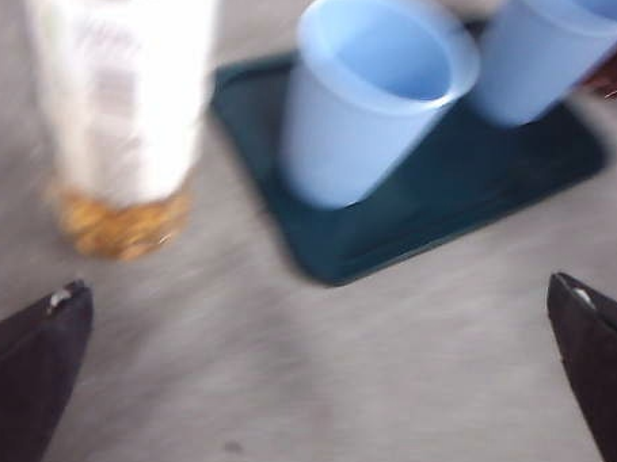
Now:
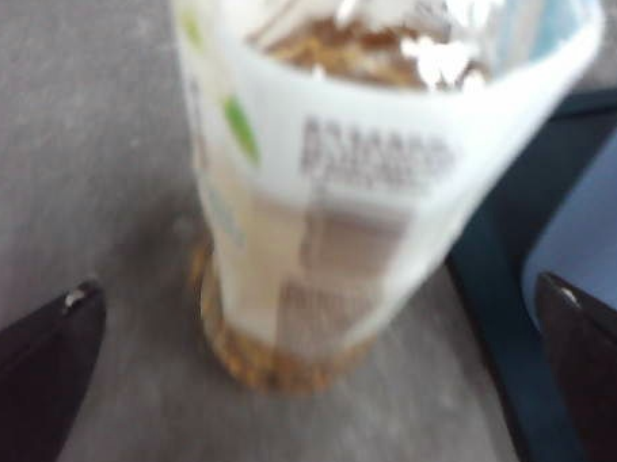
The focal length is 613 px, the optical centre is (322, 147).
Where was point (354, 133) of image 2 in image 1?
moved
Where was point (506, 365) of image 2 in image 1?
[281, 205]
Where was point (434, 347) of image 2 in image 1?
[234, 204]
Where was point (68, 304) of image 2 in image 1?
on the gripper
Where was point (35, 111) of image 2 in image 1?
out of view
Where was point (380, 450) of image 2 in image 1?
[202, 265]
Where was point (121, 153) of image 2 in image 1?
out of view
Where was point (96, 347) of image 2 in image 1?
on the gripper
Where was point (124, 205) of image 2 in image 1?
out of view
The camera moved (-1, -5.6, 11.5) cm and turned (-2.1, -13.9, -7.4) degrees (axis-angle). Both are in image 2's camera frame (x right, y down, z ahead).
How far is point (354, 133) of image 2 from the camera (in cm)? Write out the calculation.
Match in image 1: it moved, so can't triangulate
Estimated depth ≈ 7.3 cm
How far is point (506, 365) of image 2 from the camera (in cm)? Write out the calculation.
Match in image 1: (281, 205)
Lens distortion: small
Corrected for the turn = (281, 205) rotated by (2.1, 13.9, 7.4) degrees = (425, 187)
Parallax in y = 187 − 365 = -178 px
Pixels from centre = 187 − 147 = 40 px
Depth = (focal length × move down − pixels from centre × move ahead) ÷ parallax = (613 × (-5.6) − 40 × 11.5) ÷ (-178) = (-3432.8 − 460) ÷ (-178) = -3892.8 ÷ (-178) = 21.9 cm
